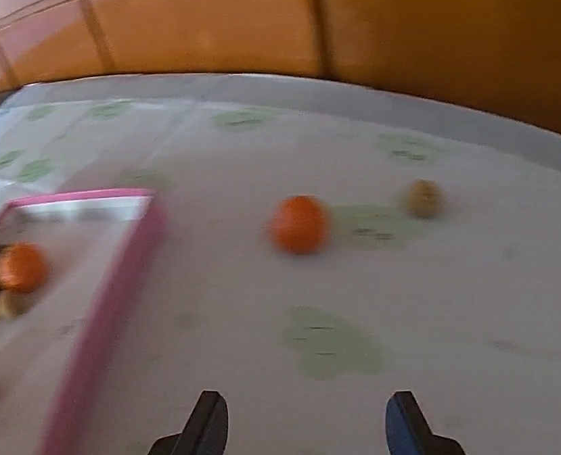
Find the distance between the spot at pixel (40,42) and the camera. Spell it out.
sixty-three centimetres
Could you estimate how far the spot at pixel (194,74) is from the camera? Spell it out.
fifty-four centimetres
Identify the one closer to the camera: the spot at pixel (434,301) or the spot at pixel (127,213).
the spot at pixel (434,301)
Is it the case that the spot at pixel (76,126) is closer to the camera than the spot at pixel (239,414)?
no
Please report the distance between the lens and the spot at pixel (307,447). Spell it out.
nineteen centimetres
